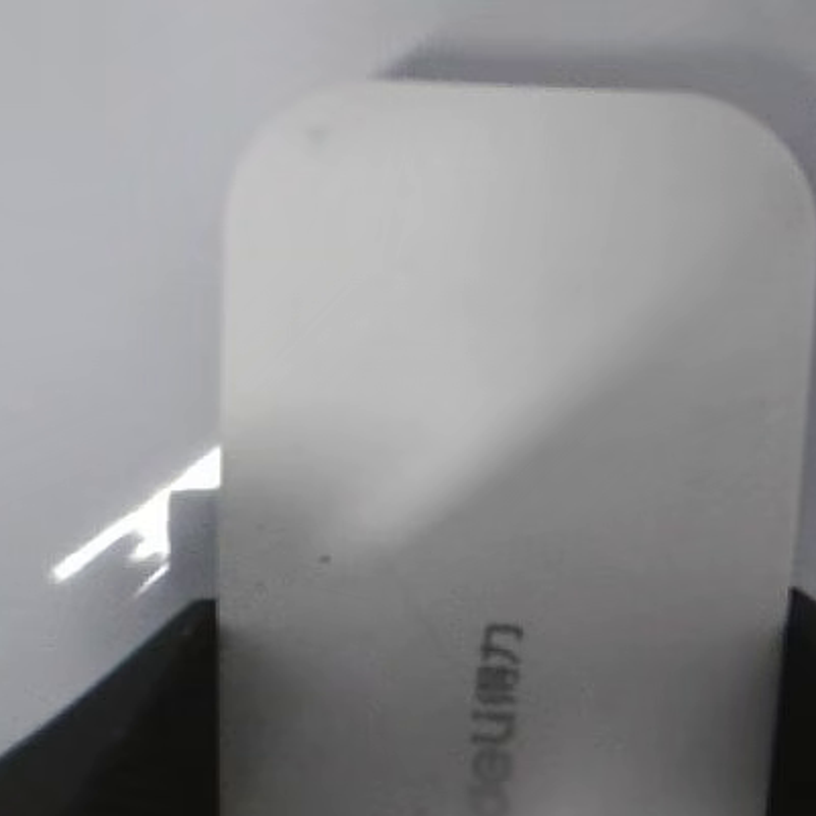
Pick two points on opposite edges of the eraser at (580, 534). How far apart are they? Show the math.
True size ≈ 6.0 cm
Endpoints: (221, 526), (793, 539)
Apparent size = √((793 − 221)² + (539 − 526)²) = 572 px
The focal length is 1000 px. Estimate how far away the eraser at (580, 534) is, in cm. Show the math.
Distance = focal length × true size ÷ apparent size = 1000 × 6.0 ÷ 572 = 10.5 cm
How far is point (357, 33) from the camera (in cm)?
14.0
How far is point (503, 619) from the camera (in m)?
0.104
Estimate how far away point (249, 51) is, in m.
0.141
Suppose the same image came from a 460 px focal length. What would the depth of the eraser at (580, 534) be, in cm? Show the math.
Distance = focal length × true size ÷ apparent size = 460 × 6.0 ÷ 572 = 4.8 cm
